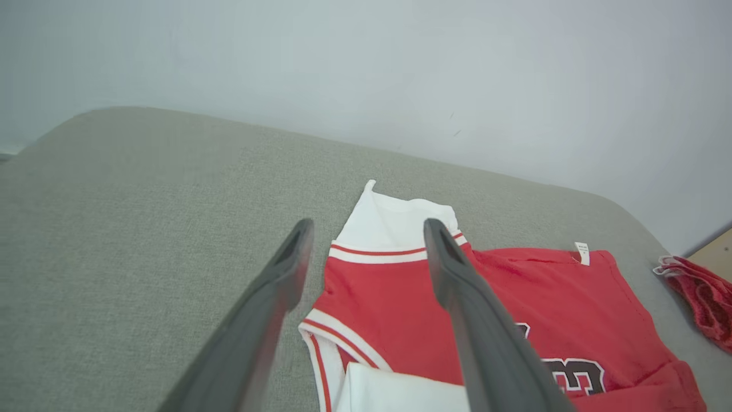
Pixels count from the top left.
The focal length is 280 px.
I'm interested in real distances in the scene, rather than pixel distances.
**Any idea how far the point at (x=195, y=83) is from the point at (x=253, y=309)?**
About 0.609 m

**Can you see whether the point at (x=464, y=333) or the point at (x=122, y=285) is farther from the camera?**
The point at (x=122, y=285)

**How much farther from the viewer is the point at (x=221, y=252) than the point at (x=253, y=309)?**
About 0.180 m

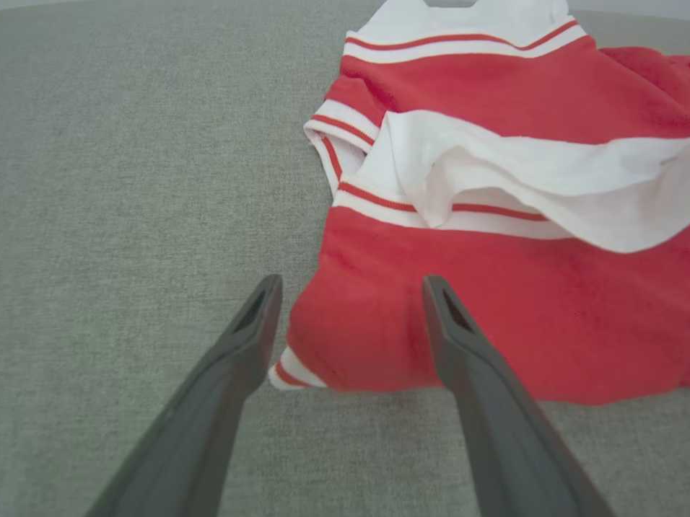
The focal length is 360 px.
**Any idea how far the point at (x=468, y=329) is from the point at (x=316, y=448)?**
About 0.072 m

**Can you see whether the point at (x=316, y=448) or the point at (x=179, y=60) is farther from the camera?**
The point at (x=179, y=60)

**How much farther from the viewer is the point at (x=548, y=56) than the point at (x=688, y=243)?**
About 0.066 m

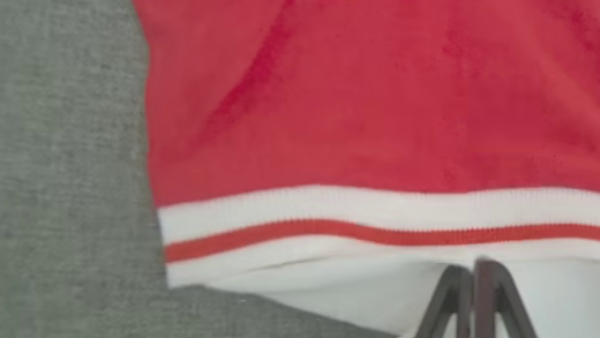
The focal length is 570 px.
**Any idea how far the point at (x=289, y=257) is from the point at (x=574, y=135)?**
About 0.071 m

